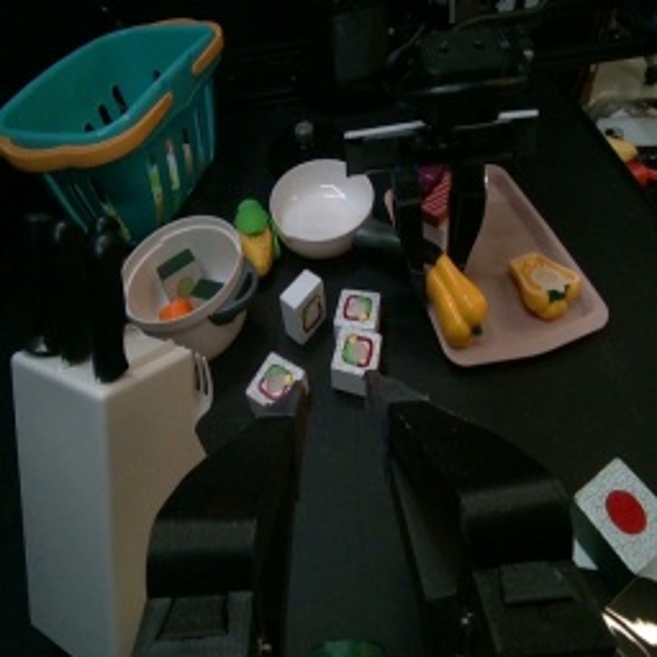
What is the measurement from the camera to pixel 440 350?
0.309 metres

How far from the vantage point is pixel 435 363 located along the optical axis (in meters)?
0.304

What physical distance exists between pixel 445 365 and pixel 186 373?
18.5 centimetres

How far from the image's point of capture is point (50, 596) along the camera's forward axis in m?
0.200

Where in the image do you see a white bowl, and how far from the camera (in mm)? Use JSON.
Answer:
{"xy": [324, 206], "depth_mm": 405}

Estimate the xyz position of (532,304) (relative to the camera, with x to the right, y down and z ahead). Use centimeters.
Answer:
(15.5, -1.6, 30.6)

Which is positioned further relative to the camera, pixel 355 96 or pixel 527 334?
pixel 355 96

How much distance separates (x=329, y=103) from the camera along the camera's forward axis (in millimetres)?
517

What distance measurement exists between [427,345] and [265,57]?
0.468 meters

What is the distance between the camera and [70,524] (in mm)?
187

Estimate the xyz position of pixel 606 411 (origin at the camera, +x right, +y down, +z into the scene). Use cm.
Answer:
(18.7, 4.1, 26.9)

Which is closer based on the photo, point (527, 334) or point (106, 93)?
point (527, 334)

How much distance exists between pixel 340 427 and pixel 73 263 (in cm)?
17.9

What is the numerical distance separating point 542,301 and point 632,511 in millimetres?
128

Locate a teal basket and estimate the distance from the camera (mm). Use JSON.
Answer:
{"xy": [109, 103], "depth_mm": 462}

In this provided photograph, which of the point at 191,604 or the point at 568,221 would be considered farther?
the point at 568,221

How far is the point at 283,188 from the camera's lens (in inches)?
15.87

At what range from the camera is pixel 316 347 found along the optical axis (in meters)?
0.325

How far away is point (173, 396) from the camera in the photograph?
210mm
